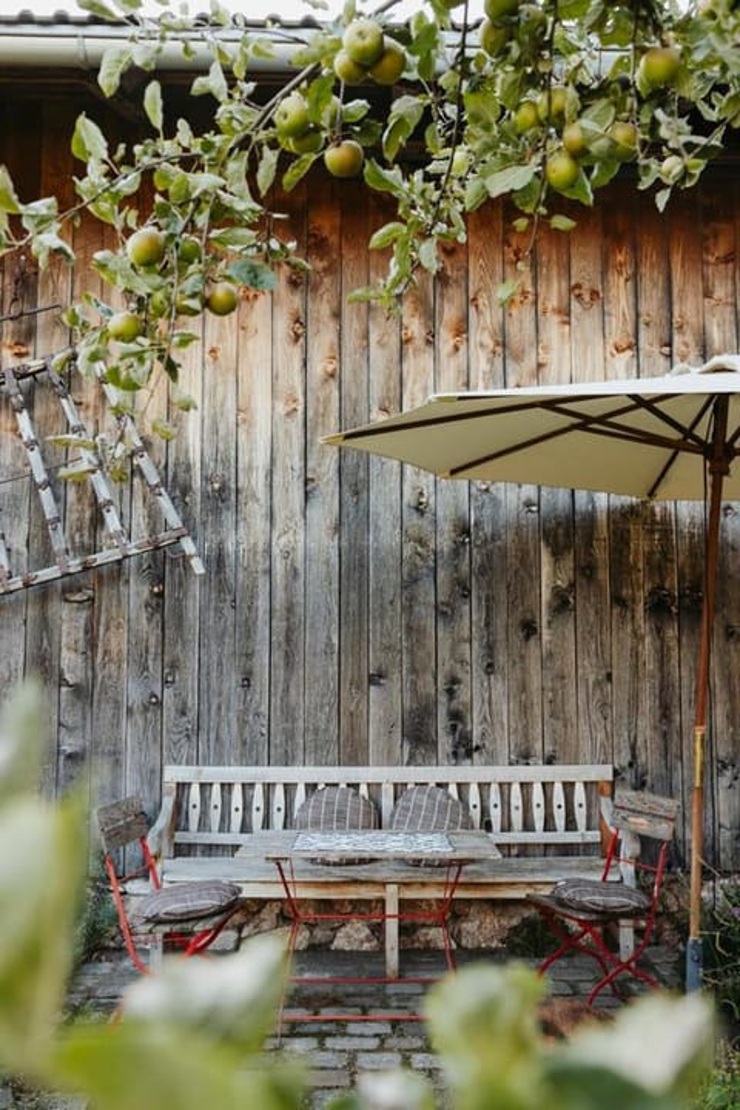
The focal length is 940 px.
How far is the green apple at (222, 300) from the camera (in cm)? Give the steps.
Opposite edges: (205, 300), (239, 300)
Physical size ≈ 4.9 cm
Size in pixels = 239 - 205 = 34 px
Distance = focal length · physical size / size in pixels = 940 · 4.9 / 34 = 135.5 cm
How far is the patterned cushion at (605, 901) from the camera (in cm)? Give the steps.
Opposite edges: (549, 895), (649, 906)
Physical size ≈ 37.2 cm
Size in pixels = √((649 - 549)² + (906 - 895)²) = 101 px
Distance = focal length · physical size / size in pixels = 940 · 37.2 / 101 = 346.2 cm
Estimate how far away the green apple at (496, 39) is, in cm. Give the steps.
Opposite edges: (493, 21), (493, 58)
Physical size ≈ 5.0 cm
Size in pixels = 58 - 21 = 37 px
Distance = focal length · physical size / size in pixels = 940 · 5.0 / 37 = 127.0 cm
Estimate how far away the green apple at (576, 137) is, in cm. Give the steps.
Opposite edges: (570, 124), (578, 157)
Physical size ≈ 5.0 cm
Size in pixels = √((578 - 570)² + (157 - 124)²) = 34 px
Distance = focal length · physical size / size in pixels = 940 · 5.0 / 34 = 138.2 cm
